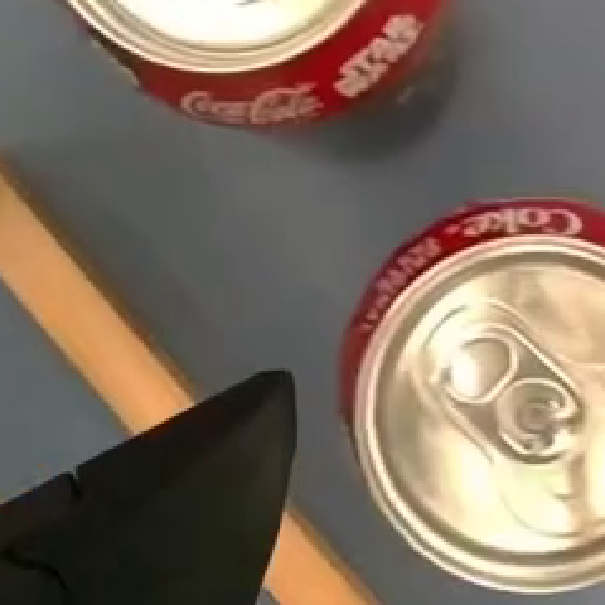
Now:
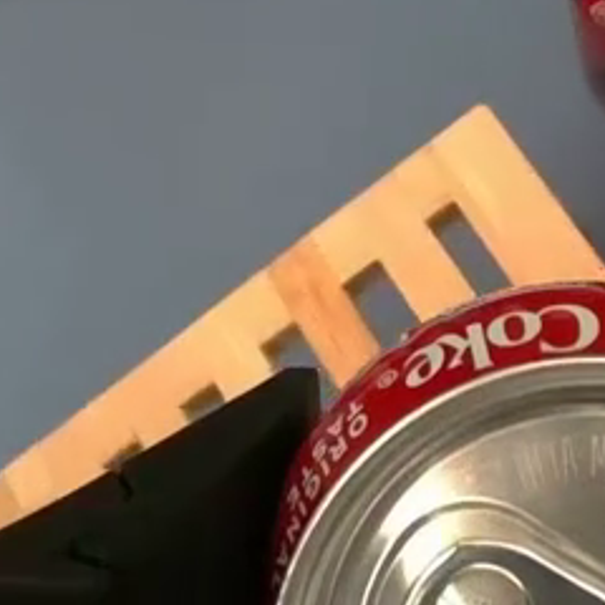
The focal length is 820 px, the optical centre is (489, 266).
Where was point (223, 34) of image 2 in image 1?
out of view
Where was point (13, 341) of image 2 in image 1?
out of view
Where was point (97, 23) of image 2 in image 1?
out of view
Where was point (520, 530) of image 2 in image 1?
moved
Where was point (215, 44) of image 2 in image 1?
out of view
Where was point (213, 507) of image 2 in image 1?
on the gripper
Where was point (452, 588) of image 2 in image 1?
moved
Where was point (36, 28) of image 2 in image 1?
out of view
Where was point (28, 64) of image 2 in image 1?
out of view
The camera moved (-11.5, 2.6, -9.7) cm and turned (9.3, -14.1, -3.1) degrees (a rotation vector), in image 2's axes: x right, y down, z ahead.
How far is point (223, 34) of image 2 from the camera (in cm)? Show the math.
Same point in image 1: out of view, so can't triangulate
Depth by eye ≈ 41.4 cm
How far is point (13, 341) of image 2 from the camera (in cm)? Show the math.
Same point in image 1: out of view, so can't triangulate
Depth by eye ≈ 41.8 cm
